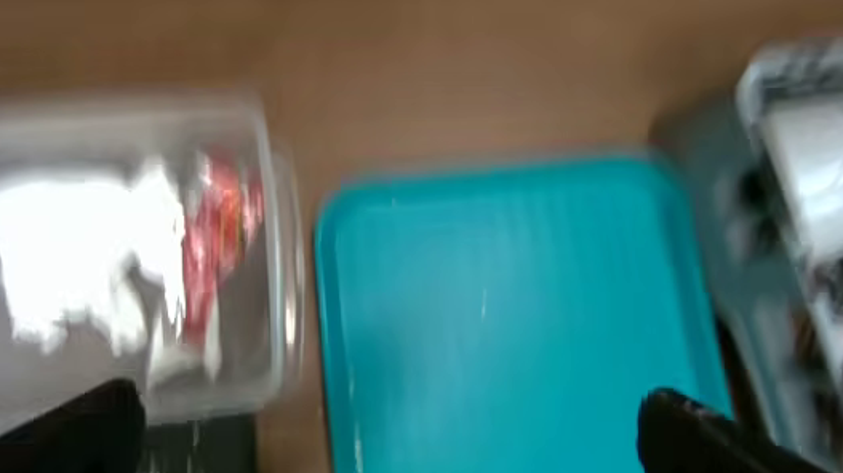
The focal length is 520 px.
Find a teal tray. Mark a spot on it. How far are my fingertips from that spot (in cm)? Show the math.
Where the fingertips would meet: at (390, 407), depth ~ 9.5 cm
Teal tray: at (511, 291), depth ~ 41.9 cm
Forward = object depth - fingertip depth = 41.9 - 9.5 = 32.4 cm
Right of the fingertips ~ 9.4 cm
Down from the fingertips ~ 2.1 cm
Straight-line distance = sqrt(forward**2 + right**2 + down**2) = sqrt(32.4**2 + 9.4**2 + 2.1**2) = 33.8 cm
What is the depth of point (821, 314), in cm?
32.8
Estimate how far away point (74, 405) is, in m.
0.08
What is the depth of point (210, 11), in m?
0.45
